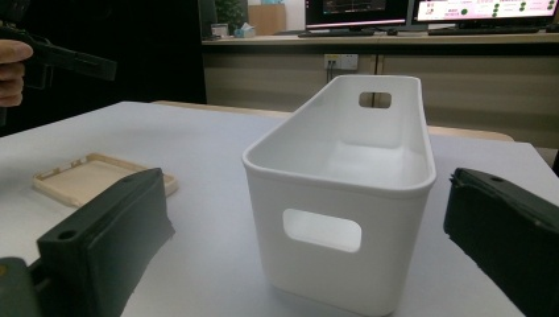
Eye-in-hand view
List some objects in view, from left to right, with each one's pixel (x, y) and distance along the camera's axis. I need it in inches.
beige plastic tray: [77, 182]; 13.4 in
wall power outlet: [335, 61]; 58.1 in
white plastic basket: [340, 189]; 5.1 in

